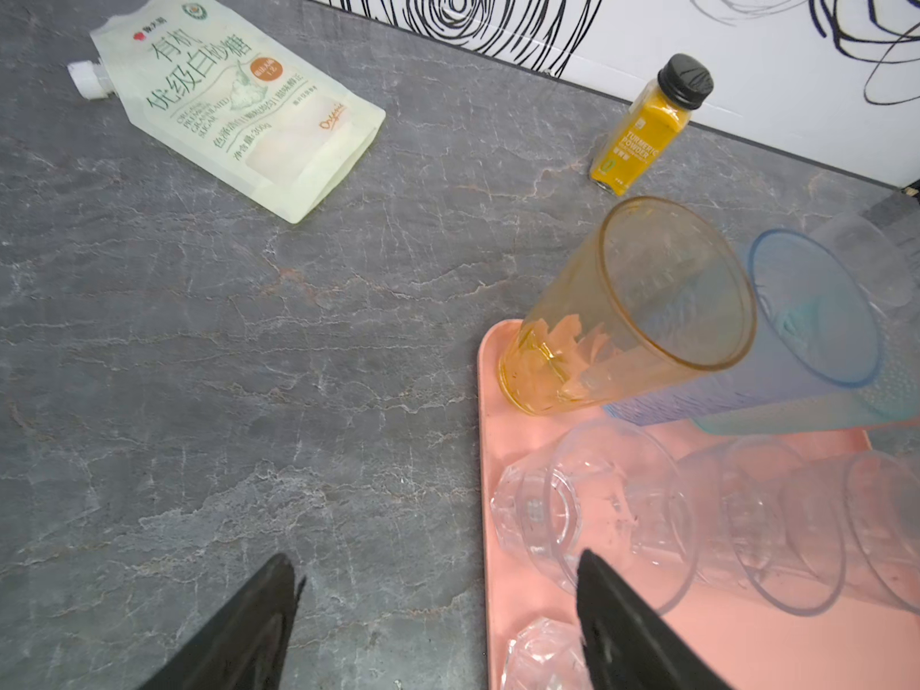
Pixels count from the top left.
**What's the actual width across the black cap located at (684, 77)? Give it in centimetres.**
Around 4.0 centimeters

**From the camera, how far is the black cap located at (684, 77)? Give it in centimetres.**
Around 30.6 centimeters

**Camera-to-pale pouch located at (213, 87) range? Give it in centimetres.**
Around 29.9 centimeters

**9.6 centimeters wide hole, the yellow bottle located at (657, 116) pass or not
Yes or no?**
Yes

**Straight-line distance, the pale pouch located at (213, 87) to the black cap located at (684, 77)? Give it in centimetres.**
Around 37.0 centimeters

**depth of the tray located at (868, 645)
Give it in centimetres.**
Around 29.8 centimeters

